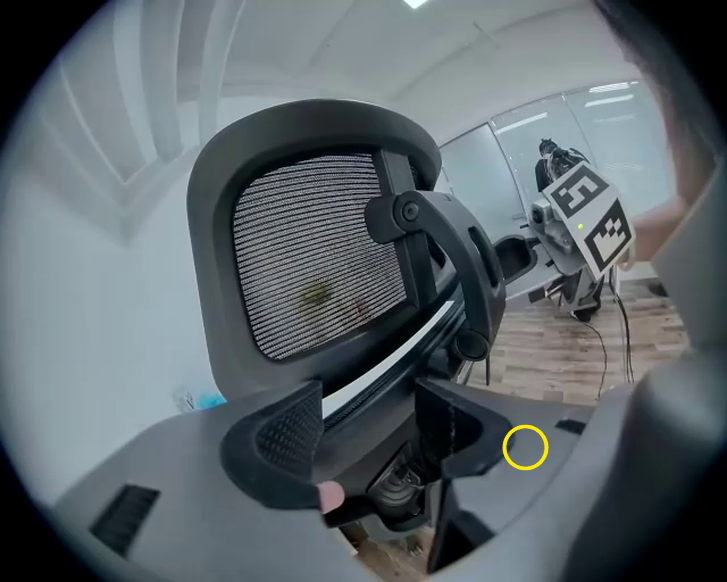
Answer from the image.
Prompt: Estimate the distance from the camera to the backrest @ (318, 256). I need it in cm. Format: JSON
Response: {"answer_cm": 10.0}

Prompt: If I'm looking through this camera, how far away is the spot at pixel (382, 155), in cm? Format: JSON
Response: {"answer_cm": 10.4}

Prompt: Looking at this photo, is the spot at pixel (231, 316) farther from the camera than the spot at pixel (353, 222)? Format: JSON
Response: {"answer": false}

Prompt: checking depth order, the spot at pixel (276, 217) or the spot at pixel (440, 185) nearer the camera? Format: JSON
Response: {"answer": "spot at pixel (276, 217)"}

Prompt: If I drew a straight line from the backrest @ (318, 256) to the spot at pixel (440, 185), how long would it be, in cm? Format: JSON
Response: {"answer_cm": 262.0}

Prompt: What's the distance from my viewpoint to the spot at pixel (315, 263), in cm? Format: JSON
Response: {"answer_cm": 9.9}

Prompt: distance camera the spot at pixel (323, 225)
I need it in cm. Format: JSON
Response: {"answer_cm": 10.1}

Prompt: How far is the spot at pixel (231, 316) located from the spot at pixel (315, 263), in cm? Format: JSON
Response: {"answer_cm": 5.5}

